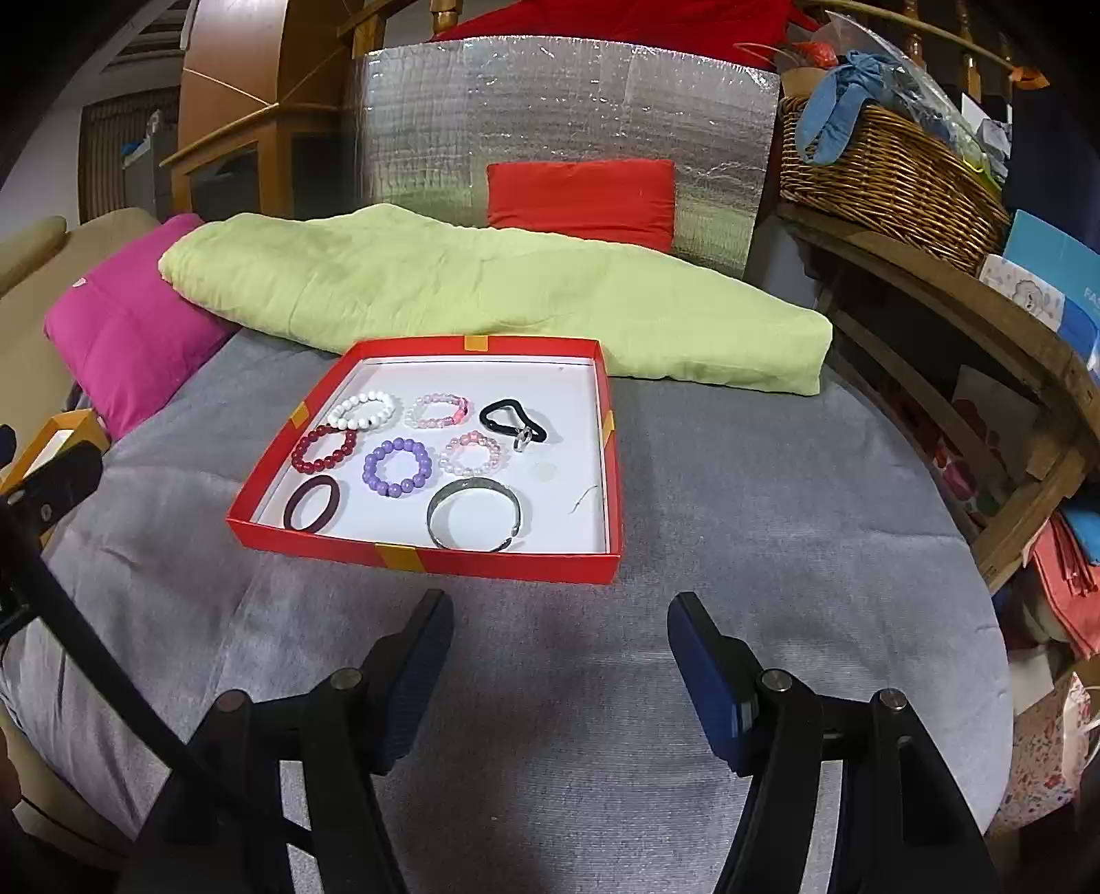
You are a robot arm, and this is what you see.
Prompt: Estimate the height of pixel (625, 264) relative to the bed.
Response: 9.4 centimeters

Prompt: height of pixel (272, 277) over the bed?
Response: 11.1 centimeters

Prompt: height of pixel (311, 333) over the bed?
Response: 4.2 centimeters

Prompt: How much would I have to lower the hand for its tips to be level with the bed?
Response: 9.8 centimeters

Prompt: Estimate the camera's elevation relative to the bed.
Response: 21.2 centimeters

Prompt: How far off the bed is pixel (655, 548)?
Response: 0.0 centimeters

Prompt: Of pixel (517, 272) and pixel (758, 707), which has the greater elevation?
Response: pixel (758, 707)

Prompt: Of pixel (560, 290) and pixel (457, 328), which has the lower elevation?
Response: pixel (457, 328)

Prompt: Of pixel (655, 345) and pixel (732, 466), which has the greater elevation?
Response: pixel (655, 345)

